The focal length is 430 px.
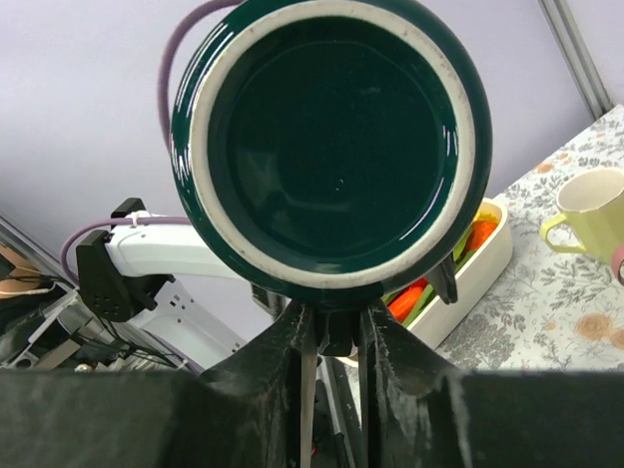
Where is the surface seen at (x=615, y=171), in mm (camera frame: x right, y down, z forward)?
(370, -77, 500)

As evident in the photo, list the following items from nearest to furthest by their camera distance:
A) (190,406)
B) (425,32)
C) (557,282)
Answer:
(190,406) < (425,32) < (557,282)

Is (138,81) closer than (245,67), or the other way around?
(245,67)

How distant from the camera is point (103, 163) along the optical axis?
793 millimetres

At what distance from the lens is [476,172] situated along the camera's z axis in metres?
0.106

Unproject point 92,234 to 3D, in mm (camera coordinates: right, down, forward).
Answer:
(-235, 1, 477)

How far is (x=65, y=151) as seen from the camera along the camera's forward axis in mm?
779

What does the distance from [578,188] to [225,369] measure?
0.595 meters

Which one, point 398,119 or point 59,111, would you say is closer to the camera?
point 398,119

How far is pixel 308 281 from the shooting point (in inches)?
4.41

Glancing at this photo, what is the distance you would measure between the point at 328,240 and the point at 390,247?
1.6 cm

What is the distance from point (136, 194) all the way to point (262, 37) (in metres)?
0.787

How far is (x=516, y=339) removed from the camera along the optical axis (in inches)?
21.98

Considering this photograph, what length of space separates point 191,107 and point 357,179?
0.043m

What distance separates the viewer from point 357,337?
12.7cm

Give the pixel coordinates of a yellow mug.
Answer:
[596,201]

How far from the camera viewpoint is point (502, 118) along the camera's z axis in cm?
83.3

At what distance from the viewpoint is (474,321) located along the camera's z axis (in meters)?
0.631
